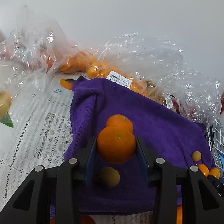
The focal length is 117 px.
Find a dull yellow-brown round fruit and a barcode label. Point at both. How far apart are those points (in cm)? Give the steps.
Dull yellow-brown round fruit: pixel (109, 177), depth ≈ 10.9 cm
Barcode label: pixel (120, 79), depth ≈ 27.2 cm
Gap in the image plane ≈ 14.5 cm
Depth gap = 27.2 - 10.9 = 16.3 cm
Total distance = √(gap in the image plane² + depth gap²) = √(14.5² + 16.3²) = 21.8 cm
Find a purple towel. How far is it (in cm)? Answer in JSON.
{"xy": [137, 122], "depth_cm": 23.0}
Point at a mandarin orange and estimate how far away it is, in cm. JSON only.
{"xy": [116, 144], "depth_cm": 9.9}
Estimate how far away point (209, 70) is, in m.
0.388
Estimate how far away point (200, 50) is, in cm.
32.7
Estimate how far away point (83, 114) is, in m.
0.143
